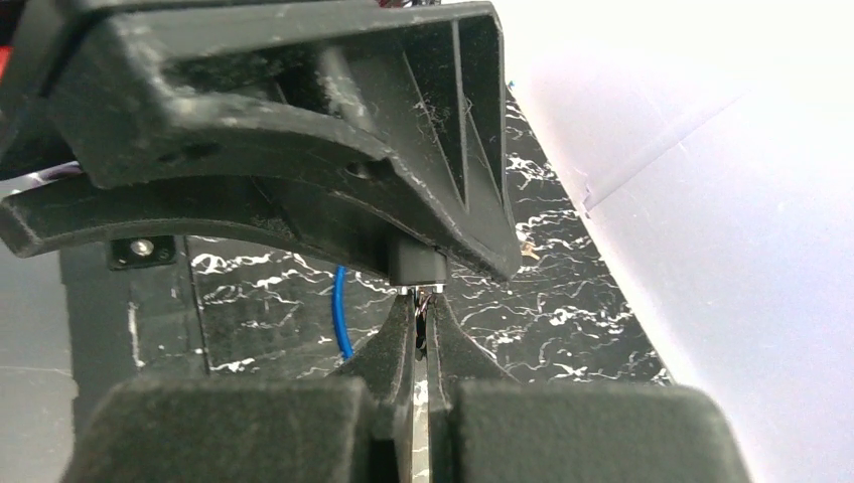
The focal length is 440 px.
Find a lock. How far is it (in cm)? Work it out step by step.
Location: (415, 264)
Endpoints: (388, 261), (448, 264)
Size in the image = sqrt((448 - 388)^2 + (264 - 261)^2) = 60 px
Actual size ≈ 1.8 cm
Distance = focal length * actual size / size in the image = 440 * 1.8 / 60 = 13.2 cm
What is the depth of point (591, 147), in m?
0.871
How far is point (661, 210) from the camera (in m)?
0.765
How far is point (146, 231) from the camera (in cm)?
10.2
